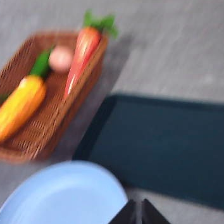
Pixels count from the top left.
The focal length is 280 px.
gripper centering move for the empty blue plate seen at [57, 219] (centimeters; positive means left and down) = [+11.1, +17.6]
the yellow-orange corn seen at [16, 108] left-right relation to gripper = left
Cam-frame fingertip up/down to face the red-orange carrot seen at [78, 58] = up
lateral gap from the gripper to the flat black tray seen at [176, 149] (centimeters; count left as positive) = -5.5
forward distance from the gripper tips along the approach axis to the red-orange carrot seen at [78, 58] (centimeters) = 41.2
